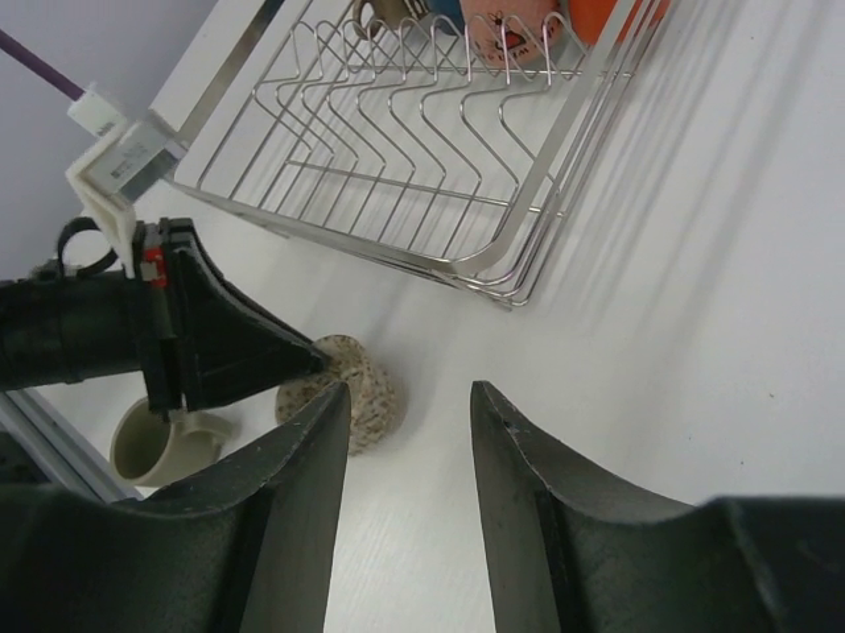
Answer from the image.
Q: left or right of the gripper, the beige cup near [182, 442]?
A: Left.
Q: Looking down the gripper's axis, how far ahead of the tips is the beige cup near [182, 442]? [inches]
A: Approximately 3.5 in.
